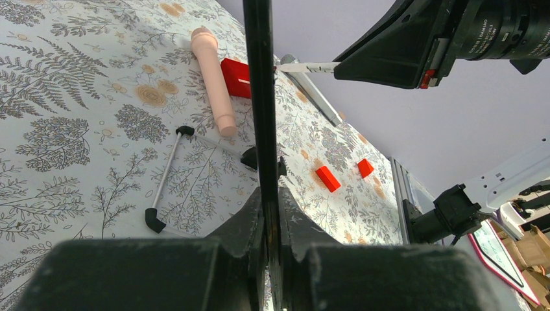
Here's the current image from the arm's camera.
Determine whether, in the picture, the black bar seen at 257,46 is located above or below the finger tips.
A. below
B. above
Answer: B
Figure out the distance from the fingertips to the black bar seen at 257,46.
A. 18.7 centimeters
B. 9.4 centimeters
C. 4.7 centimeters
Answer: B
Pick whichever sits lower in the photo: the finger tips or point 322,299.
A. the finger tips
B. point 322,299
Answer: B
